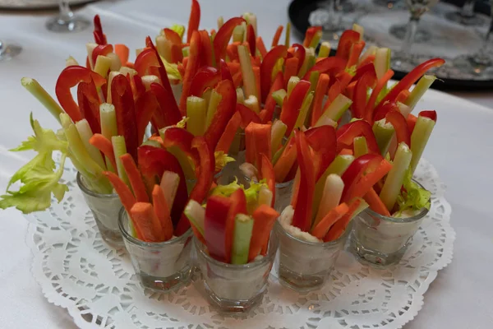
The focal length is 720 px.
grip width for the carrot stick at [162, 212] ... 0.9 cm
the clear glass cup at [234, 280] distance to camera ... 48.3 cm
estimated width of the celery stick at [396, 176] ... 1.2 cm
